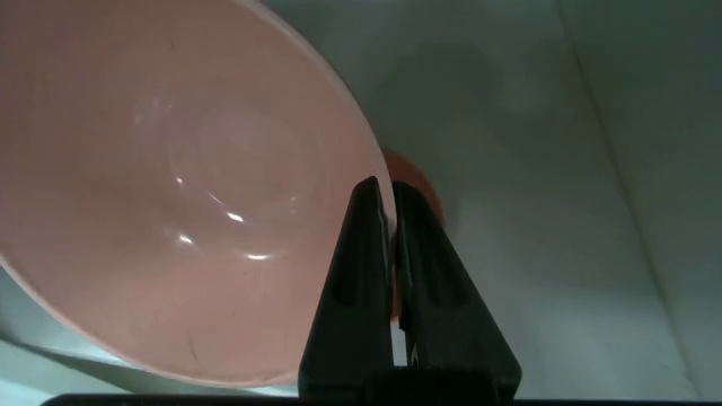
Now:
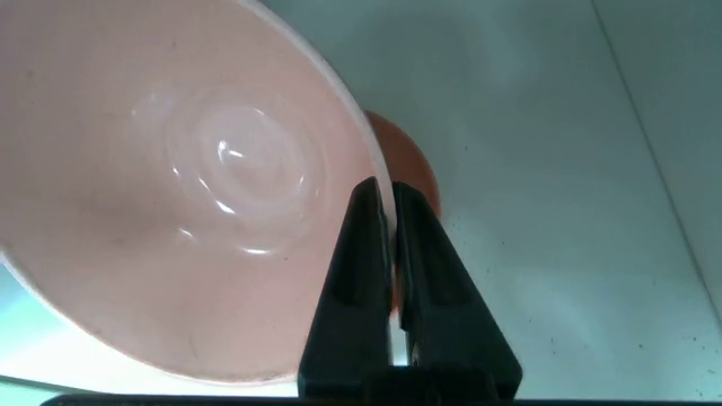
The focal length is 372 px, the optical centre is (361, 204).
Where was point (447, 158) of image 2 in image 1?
[454, 194]
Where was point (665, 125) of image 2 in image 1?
[642, 171]
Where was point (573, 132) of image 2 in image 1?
[566, 174]
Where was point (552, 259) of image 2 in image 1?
[545, 285]
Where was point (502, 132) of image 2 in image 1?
[503, 172]
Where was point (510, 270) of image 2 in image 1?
[508, 293]
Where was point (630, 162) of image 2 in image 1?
[616, 202]
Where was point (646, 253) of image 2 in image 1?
[629, 282]
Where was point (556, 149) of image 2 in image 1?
[551, 189]
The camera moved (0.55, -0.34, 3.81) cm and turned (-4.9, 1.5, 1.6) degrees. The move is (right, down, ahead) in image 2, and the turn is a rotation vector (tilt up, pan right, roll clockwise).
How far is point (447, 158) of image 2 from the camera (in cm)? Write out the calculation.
Same point in image 1: (454, 194)
Lens distortion: small
Without the rotation = (454, 194) rotated by (4.9, -1.5, -1.6) degrees = (444, 160)
Parallax in x = 444 - 447 = -3 px, too small to triangulate
Depth by eye: about 28.0 cm
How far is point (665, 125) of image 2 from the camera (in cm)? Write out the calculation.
Same point in image 1: (642, 171)
Lens distortion: small
Without the rotation = (642, 171) rotated by (4.9, -1.5, -1.6) degrees = (629, 132)
Parallax in x = 629 - 665 = -36 px
Pixels from centre = 629 - 361 = 268 px
Depth = (focal length * move right - pixels from centre * move ahead) / parallax = (372 * 0.55 - 268 * 3.81) / (-36) = (204.6 - 1021.08) / (-36) = -816.48 / (-36) = 22.7 cm
